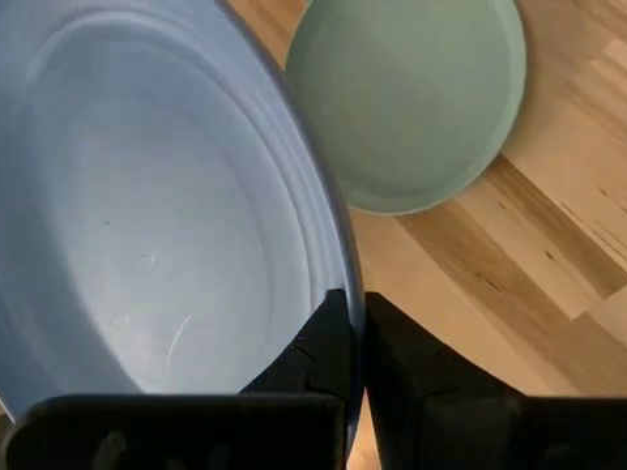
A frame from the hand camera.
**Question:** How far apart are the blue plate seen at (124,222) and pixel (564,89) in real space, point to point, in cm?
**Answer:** approximately 26.0 cm

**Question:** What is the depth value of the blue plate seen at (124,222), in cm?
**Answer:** approximately 16.1 cm

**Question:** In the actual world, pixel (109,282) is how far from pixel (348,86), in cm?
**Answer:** approximately 24.2 cm

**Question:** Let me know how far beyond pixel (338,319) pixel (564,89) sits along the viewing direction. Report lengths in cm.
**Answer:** approximately 16.9 cm

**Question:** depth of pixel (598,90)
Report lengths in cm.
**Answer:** approximately 24.7 cm

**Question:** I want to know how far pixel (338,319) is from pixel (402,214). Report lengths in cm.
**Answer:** approximately 25.4 cm

